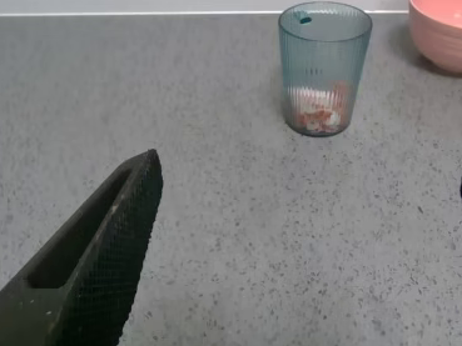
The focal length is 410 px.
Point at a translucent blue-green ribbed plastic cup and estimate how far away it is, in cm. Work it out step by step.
Location: (326, 28)
Endpoints: (325, 3), (325, 135)
Span in the image = 135 − 3 = 132 px
True span ≈ 13.3 cm
Distance from the camera = focal length × true span / span in the image = 410 × 13.3 / 132 = 41.3 cm
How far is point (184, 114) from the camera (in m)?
0.45
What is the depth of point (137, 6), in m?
0.64
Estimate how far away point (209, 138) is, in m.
0.42
